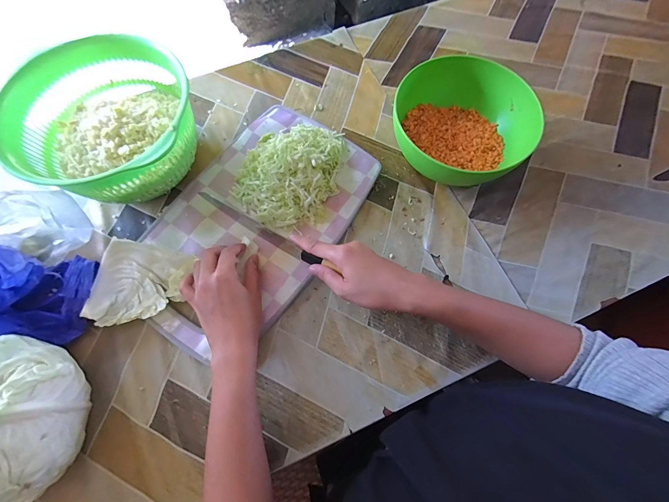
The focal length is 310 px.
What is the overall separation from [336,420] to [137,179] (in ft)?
1.188

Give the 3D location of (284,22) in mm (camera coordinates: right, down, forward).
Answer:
(-291, -1318, 1817)

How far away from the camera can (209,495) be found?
0.280m

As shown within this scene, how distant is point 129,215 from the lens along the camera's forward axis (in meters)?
0.447

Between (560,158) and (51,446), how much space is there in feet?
2.334

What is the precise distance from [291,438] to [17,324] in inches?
13.37

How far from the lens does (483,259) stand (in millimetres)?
426

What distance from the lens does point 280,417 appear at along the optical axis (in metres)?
0.359

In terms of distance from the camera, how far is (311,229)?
429 millimetres

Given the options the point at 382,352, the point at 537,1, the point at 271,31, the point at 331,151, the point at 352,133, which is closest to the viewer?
the point at 382,352

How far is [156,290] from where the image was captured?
391 millimetres

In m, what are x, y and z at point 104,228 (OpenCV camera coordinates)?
(-0.321, -0.031, 0.439)

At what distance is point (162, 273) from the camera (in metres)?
0.399

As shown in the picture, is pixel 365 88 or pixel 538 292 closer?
pixel 538 292

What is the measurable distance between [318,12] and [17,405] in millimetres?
2201

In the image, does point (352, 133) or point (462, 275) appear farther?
point (352, 133)

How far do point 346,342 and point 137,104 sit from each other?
405 mm

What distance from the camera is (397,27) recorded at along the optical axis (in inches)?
22.75

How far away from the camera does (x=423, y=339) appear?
390mm

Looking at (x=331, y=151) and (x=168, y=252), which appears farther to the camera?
(x=331, y=151)

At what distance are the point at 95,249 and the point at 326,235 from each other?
31.4cm

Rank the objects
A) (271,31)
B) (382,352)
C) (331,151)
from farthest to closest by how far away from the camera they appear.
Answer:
(271,31), (331,151), (382,352)

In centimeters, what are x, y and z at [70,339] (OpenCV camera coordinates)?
(-31.8, 10.6, 38.0)
